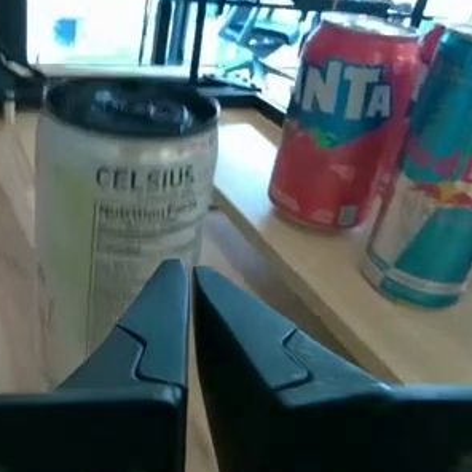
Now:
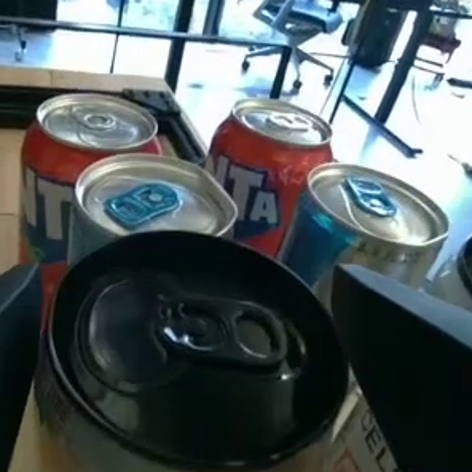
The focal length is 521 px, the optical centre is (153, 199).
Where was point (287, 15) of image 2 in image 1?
[251, 31]
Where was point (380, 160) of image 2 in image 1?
hidden
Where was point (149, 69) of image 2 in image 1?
hidden
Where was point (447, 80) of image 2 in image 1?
hidden
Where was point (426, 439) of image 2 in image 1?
on the gripper
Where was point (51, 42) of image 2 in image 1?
hidden
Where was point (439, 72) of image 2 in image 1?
hidden
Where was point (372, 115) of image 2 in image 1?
hidden
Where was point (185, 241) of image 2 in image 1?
moved
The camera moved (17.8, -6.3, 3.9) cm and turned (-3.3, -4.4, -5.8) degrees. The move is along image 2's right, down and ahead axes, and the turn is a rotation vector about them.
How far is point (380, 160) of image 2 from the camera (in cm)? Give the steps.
In image 1: hidden, so can't triangulate
Depth by eye ~ 278.5 cm
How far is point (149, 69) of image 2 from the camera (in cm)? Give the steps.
In image 1: hidden, so can't triangulate
Depth by eye ~ 303.6 cm
